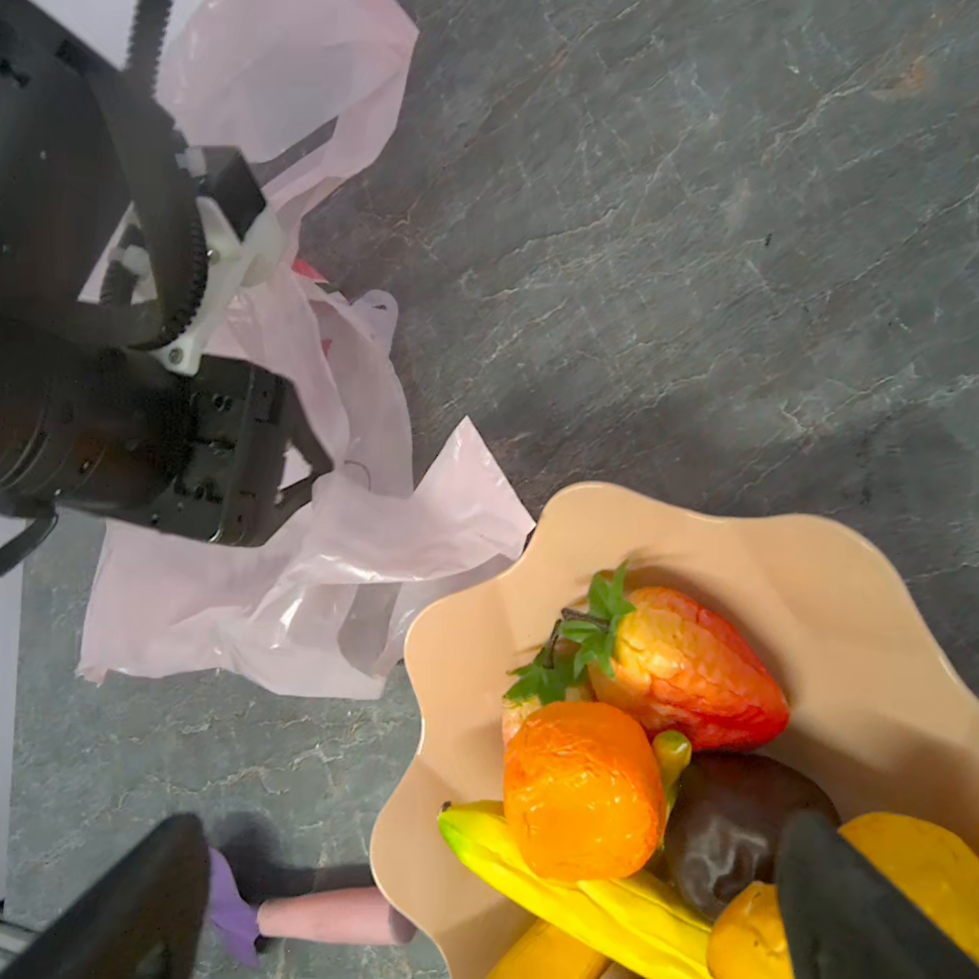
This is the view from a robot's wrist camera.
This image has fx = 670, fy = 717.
Along the gripper's pointing direction, the dark fruit lies ahead of the fingertips by 9.0 cm.
Relative to the gripper, the bowl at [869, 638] is on the right.
The forward offset of the bowl from the gripper's fingertips along the gripper's pointing direction is 11.4 cm.
Relative to the end effector, the dark fruit falls on the right.
